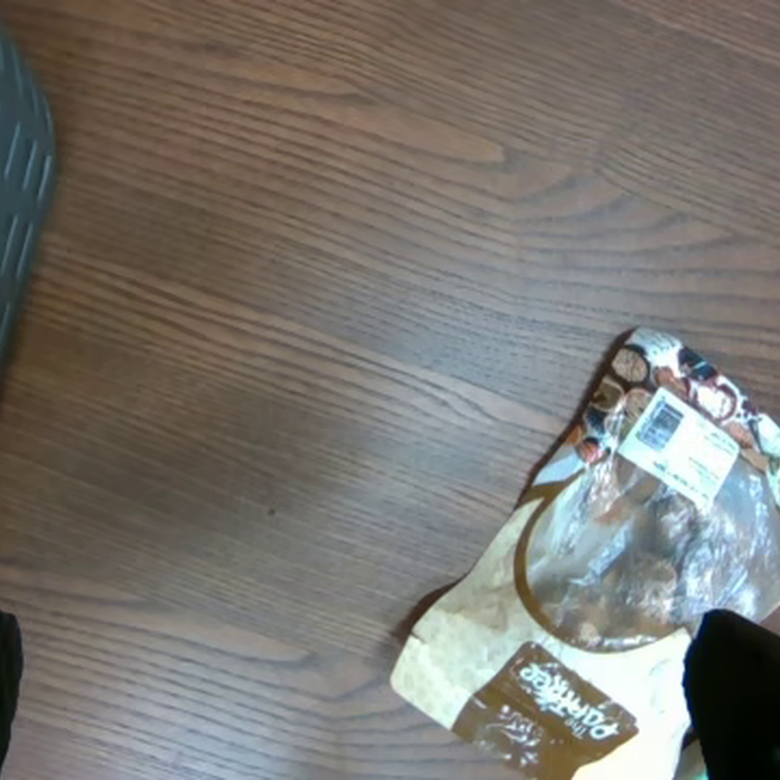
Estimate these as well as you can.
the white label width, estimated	4.8 centimeters
